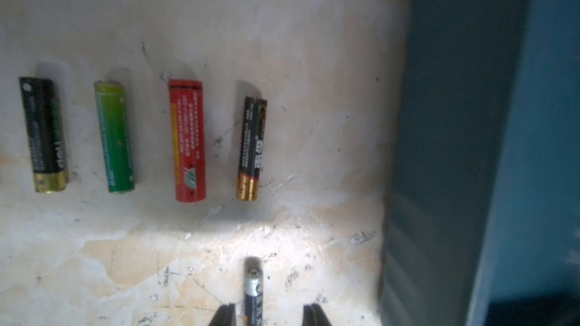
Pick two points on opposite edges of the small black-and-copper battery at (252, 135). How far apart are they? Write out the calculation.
Actual size ≈ 4.2 cm
Edge pixels: (247, 200), (256, 98)
Size in the image = sqrt((256 - 247)^2 + (200 - 98)^2) = 102 px
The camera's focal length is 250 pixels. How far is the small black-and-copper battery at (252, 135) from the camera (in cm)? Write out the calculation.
Depth = focal length * actual size / size in the image = 250 * 4.2 / 102 = 10.3 cm
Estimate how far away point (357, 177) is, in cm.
12.7
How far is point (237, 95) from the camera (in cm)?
11.1
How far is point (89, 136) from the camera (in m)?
0.108
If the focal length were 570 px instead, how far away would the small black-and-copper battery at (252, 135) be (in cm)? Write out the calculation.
Depth = focal length * actual size / size in the image = 570 * 4.2 / 102 = 23.5 cm
